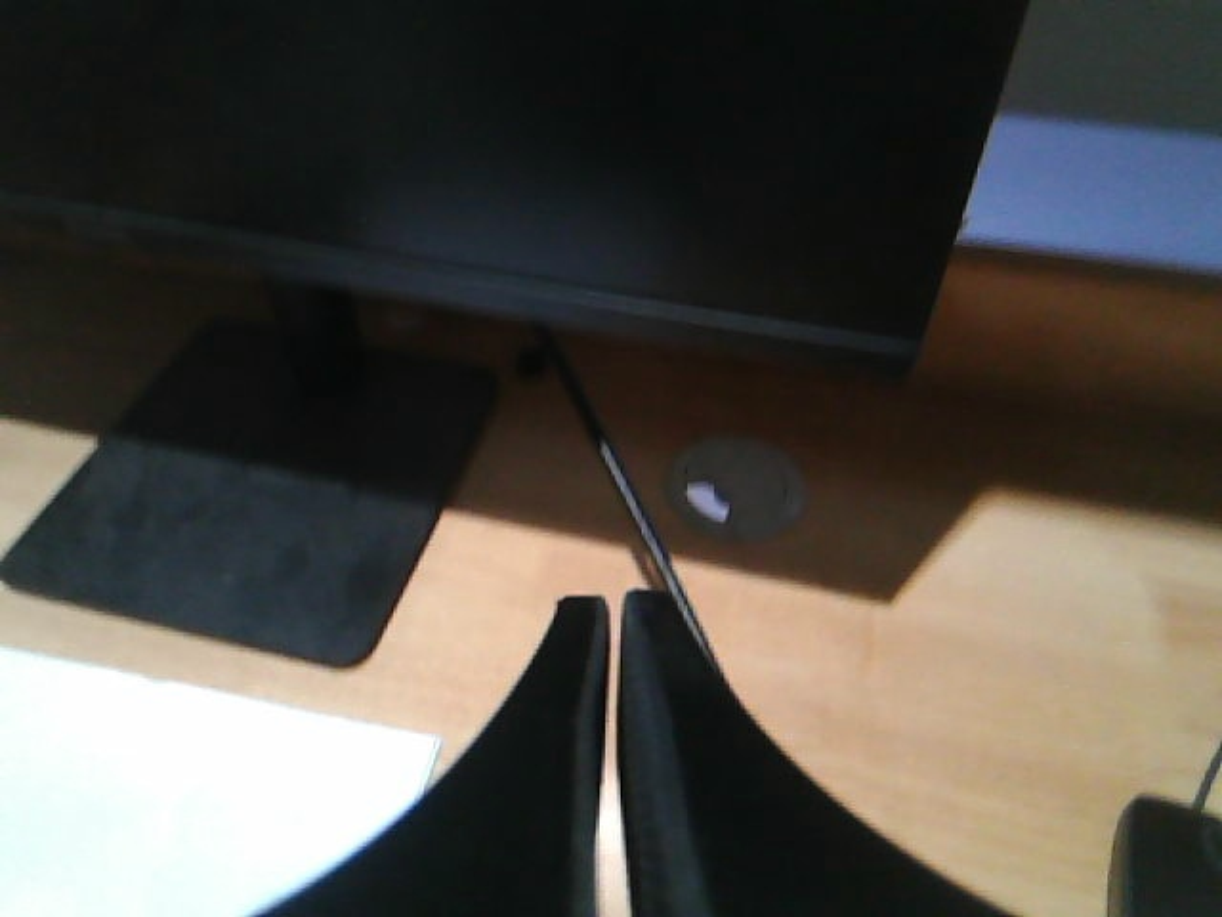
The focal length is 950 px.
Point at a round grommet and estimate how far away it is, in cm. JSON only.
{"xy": [734, 486], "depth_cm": 46.6}
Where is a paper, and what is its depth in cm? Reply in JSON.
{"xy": [170, 784], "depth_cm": 35.0}
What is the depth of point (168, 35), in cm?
28.6
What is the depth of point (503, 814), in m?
0.068
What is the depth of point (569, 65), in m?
0.254
